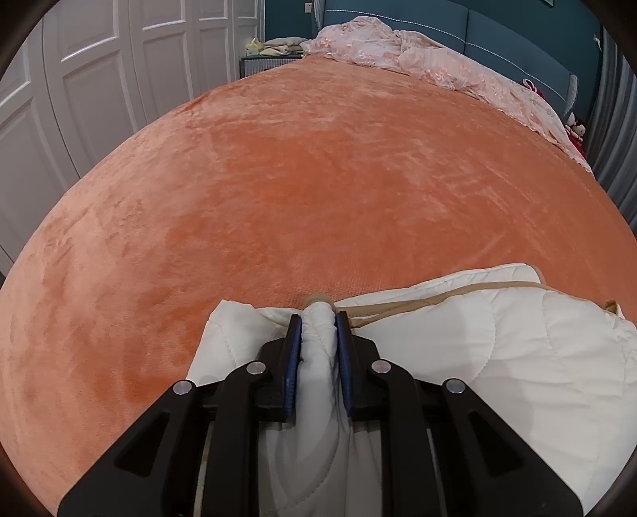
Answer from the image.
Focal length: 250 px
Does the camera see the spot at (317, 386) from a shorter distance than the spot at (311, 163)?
yes
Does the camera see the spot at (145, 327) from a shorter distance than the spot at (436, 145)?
yes
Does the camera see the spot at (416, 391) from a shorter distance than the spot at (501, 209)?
yes
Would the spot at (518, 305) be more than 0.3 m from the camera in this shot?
no
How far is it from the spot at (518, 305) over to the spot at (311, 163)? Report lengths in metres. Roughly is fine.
0.22
